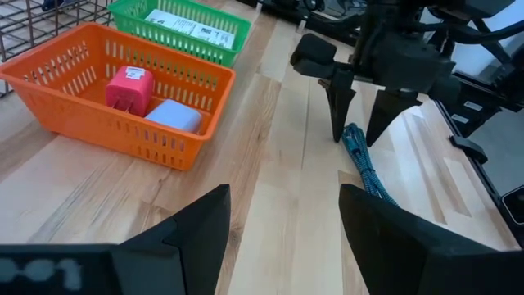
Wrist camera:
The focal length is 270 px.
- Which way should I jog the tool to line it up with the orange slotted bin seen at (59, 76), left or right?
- Left.
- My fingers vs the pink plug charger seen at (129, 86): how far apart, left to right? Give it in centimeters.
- 13.2cm left.
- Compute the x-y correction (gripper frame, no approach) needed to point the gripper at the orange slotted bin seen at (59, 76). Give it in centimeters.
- 18.9cm left / 3.8cm up.
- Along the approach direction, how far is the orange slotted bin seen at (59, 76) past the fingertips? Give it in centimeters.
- 14.1cm.
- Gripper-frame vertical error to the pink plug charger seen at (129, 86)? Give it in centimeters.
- 2.8cm up.
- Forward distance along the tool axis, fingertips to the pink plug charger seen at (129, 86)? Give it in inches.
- 5.8in.
